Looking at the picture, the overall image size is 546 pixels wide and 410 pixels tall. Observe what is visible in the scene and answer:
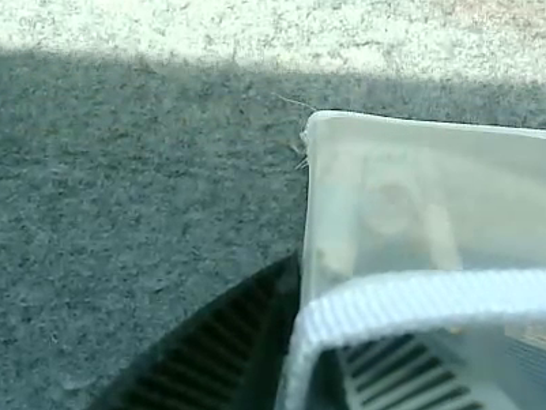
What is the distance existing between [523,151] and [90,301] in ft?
0.673

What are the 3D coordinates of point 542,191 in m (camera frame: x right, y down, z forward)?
(0.118, -0.006, 0.262)

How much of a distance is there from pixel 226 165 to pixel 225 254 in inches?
1.62

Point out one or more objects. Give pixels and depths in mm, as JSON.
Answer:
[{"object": "pouch", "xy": [497, 211], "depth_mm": 256}, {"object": "grey counter", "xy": [48, 198], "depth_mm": 293}]

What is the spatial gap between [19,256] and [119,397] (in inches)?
8.52

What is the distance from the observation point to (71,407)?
0.279 meters

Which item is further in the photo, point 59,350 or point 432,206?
point 59,350

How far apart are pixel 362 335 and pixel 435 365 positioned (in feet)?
0.041

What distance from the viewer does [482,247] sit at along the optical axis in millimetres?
248

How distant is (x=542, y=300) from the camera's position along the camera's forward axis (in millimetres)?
103

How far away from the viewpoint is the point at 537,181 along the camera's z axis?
263 millimetres

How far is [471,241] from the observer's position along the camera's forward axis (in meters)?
0.249

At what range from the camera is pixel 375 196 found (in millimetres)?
253

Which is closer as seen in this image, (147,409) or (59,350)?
(147,409)

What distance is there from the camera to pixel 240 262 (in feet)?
0.926

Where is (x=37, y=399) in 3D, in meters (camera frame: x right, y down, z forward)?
(-0.102, 0.084, 0.280)

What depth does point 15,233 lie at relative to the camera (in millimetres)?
292

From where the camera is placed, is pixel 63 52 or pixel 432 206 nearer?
pixel 432 206
